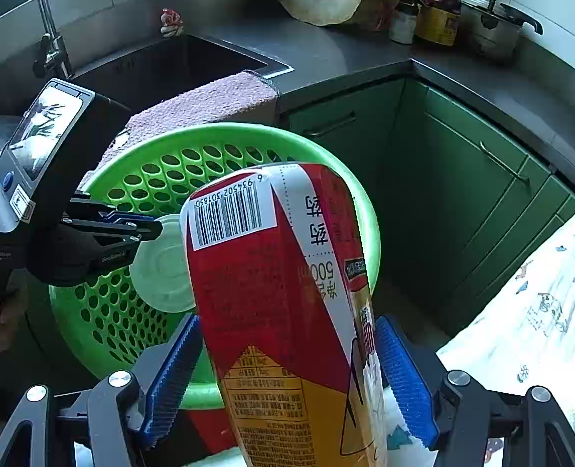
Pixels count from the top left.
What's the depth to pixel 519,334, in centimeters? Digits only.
18.8
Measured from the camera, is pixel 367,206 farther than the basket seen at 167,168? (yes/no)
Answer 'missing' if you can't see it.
no
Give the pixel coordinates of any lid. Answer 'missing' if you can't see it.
162,269
